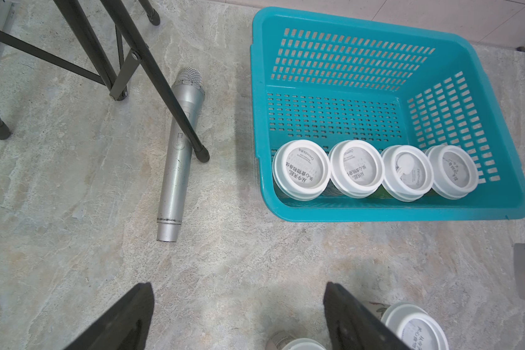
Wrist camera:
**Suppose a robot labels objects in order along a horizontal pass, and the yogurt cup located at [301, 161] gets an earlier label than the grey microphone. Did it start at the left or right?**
right

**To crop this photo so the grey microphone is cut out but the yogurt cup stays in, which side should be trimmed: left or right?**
left

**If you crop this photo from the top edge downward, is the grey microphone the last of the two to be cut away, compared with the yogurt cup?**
no

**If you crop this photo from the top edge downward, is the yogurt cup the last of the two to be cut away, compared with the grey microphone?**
yes

